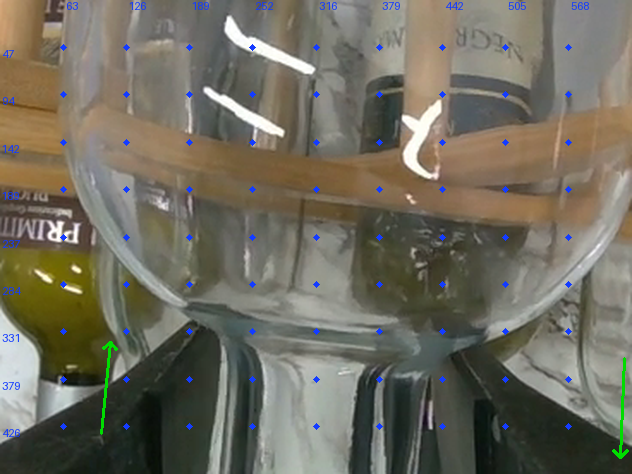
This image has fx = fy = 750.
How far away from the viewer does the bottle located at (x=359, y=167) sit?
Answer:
About 10.1cm from the camera.
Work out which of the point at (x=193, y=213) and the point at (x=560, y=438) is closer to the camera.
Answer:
Pretty sure it's the point at (x=560, y=438).
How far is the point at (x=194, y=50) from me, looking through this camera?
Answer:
10.4cm, roughly.
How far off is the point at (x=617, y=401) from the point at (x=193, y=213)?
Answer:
Best guess: 14.5cm.
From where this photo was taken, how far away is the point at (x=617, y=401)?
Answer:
It's 20.0cm away.
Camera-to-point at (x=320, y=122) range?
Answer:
Approximately 10.1cm.
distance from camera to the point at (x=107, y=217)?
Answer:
Around 11.4cm.
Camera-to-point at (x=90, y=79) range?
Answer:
The depth is 11.2cm.
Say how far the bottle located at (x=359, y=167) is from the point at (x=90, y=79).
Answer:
Close to 4.3cm.
